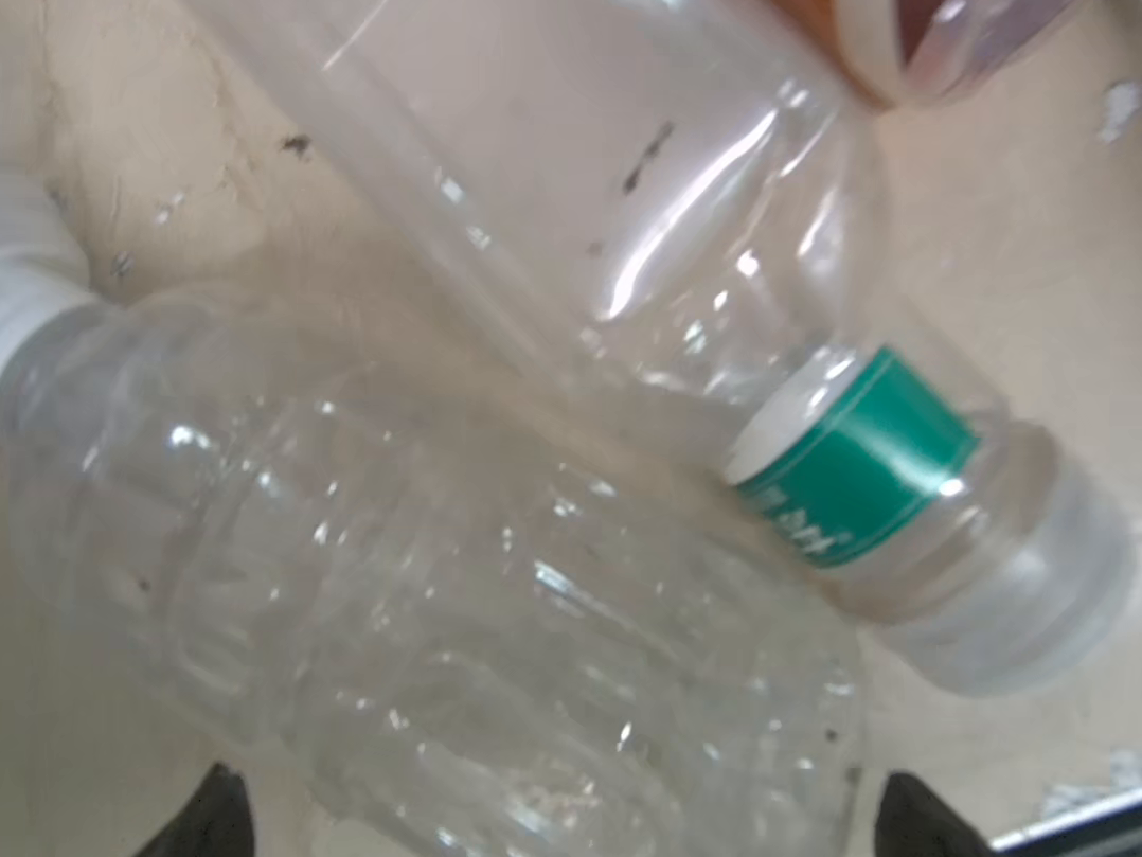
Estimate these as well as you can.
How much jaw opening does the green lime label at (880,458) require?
Something like 0.019 meters.

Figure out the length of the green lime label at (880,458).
My estimate is 0.029 meters.

